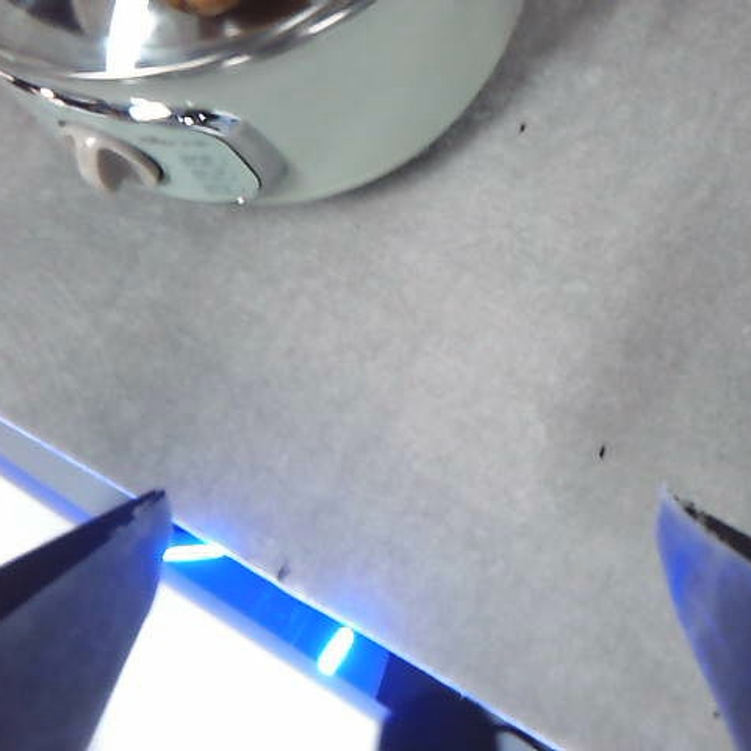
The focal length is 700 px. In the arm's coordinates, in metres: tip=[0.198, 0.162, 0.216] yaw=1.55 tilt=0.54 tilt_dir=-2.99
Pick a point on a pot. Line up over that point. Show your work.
Pot: at (370, 110)
Going straight down, the gripper lands at: (469, 498)
Error right in the picture: about -0.037 m
Error up in the picture: about 0.151 m
Picture right, in the arm's axes = (cos(yaw), sin(yaw)) = (cos(1.55), sin(1.55)) = (0.021, 1.000)
Picture up, in the arm's axes = (-sin(yaw), cos(yaw)) = (-1.000, 0.021)
Move = error right * picture right + error up * picture up = -0.037 * (0.021, 1.000) + 0.151 * (-1.000, 0.021) = (-0.152, -0.034) m
Target = tip + move = (0.198, 0.162) + (-0.152, -0.034) = (0.046, 0.128) m
Length of the move = sqrt((-0.152)^2 + (-0.034)^2) = 0.156 m
Lined up before the move (within 0.02 m)? 0.156 >= 0.02, so no
